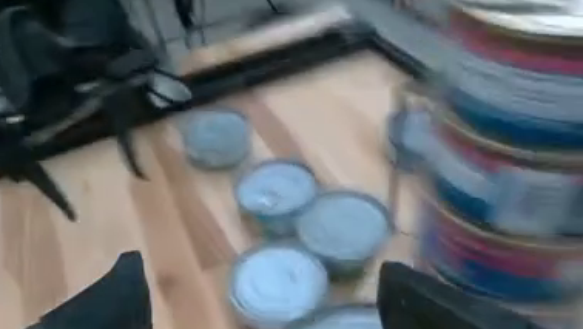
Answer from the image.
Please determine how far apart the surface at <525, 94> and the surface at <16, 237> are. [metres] Around 0.541 metres.
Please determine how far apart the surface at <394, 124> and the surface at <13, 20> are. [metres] Around 0.401 metres.
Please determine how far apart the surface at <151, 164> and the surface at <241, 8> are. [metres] Around 2.751 metres.
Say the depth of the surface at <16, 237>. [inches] Around 21.1 inches.
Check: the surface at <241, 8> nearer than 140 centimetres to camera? No.
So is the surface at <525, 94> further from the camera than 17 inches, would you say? No.
